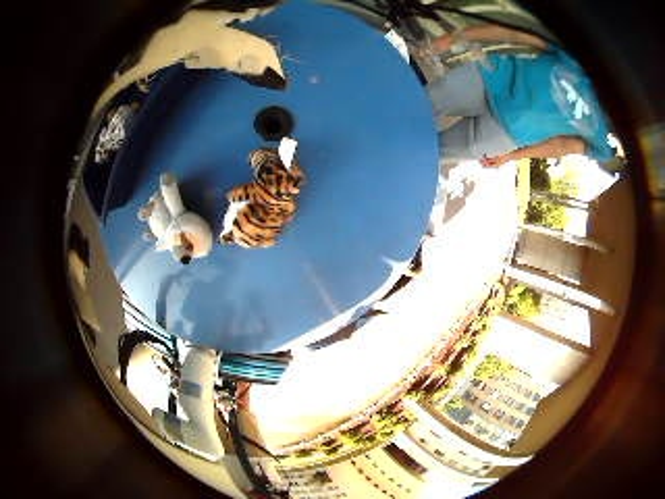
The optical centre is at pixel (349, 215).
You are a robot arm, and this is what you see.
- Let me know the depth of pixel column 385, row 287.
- 18.5 inches
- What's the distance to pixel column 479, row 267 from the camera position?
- 133.9 inches
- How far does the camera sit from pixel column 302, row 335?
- 14.4 inches
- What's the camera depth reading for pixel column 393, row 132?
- 14.4 inches
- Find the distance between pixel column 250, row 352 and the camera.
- 11.9 inches
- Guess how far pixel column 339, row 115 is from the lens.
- 11.5 inches
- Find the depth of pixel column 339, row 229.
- 13.8 inches
